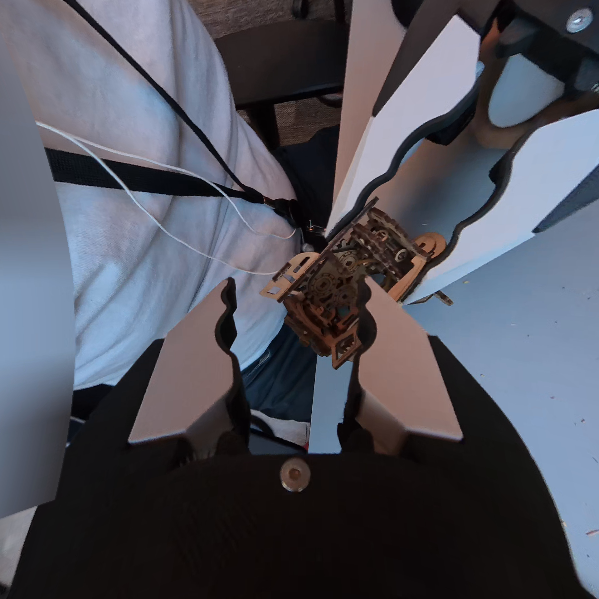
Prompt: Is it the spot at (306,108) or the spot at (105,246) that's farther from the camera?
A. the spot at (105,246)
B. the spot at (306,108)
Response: B

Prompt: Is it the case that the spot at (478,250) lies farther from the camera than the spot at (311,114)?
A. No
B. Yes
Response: A

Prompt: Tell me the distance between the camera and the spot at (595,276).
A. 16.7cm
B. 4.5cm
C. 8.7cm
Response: A

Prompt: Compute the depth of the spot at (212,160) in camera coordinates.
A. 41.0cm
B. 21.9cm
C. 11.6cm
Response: B

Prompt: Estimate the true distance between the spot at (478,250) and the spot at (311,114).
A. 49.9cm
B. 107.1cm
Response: B

